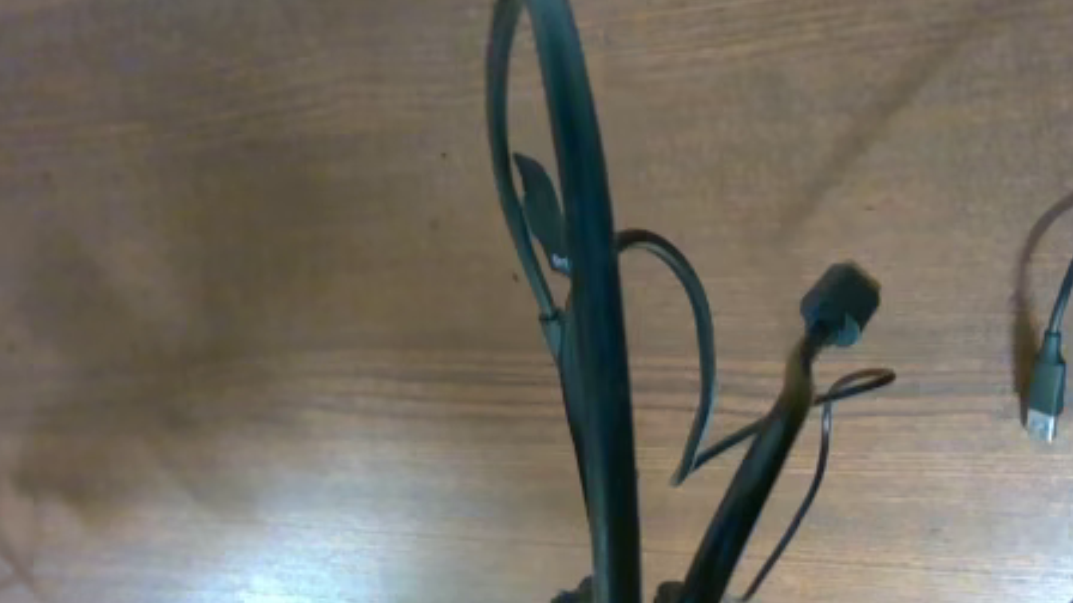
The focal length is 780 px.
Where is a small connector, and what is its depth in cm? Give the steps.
Pixel: (1047, 379)
Edge pixels: (1039, 438), (1053, 333)
Size in pixels = sqrt((1053 - 1039)^2 + (438 - 333)^2) = 106 px
Physical size ≈ 4.7 cm
Distance from the camera = focal length * physical size / size in pixels = 780 * 4.7 / 106 = 34.6 cm
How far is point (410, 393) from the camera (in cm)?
43.9
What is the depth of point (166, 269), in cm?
48.2
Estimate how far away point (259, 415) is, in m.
0.471
